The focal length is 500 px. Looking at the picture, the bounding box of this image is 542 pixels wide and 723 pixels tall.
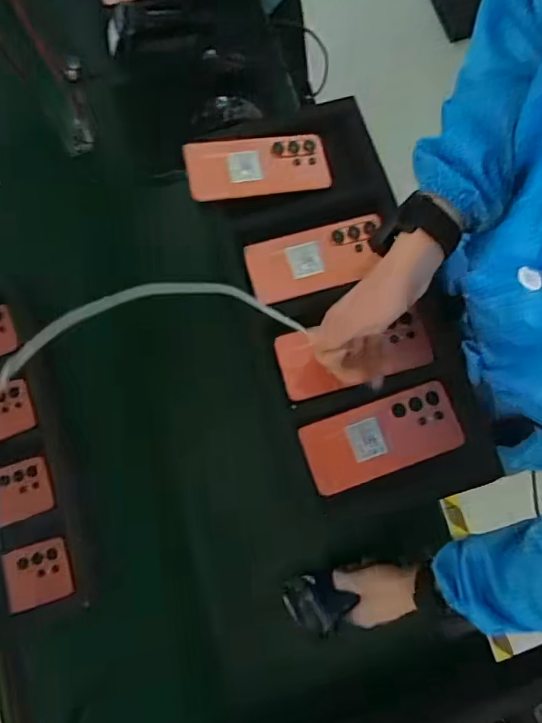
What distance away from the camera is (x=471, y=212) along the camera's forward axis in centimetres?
42.8

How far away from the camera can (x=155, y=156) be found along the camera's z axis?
2.880ft

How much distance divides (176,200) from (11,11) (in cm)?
34.0

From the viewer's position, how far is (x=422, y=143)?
1.385ft

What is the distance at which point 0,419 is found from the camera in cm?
71.8

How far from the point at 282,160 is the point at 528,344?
0.359 metres

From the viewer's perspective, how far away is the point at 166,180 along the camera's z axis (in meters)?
0.867

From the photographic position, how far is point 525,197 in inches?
15.49

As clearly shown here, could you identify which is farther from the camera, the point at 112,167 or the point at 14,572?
the point at 112,167

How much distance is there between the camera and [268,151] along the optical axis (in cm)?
60.4

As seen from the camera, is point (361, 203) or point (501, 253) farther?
point (361, 203)

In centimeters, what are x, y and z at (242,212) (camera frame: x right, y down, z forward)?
(-3.3, -17.5, 58.9)

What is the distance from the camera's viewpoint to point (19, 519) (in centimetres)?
68.0

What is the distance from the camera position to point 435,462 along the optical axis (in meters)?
0.536

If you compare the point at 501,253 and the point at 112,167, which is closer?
the point at 501,253

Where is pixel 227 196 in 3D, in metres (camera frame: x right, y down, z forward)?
(-0.051, -0.191, 0.584)

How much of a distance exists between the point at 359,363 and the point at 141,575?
411 millimetres

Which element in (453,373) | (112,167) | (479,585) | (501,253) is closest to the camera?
(501,253)

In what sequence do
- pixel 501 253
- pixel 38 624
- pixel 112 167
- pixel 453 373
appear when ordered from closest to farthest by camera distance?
pixel 501 253 → pixel 453 373 → pixel 38 624 → pixel 112 167

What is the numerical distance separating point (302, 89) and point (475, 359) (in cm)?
66.6

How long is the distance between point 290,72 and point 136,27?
27.0 centimetres

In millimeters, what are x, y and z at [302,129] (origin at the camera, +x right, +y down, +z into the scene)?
(38, -281, 608)

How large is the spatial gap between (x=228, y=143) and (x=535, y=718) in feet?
2.392
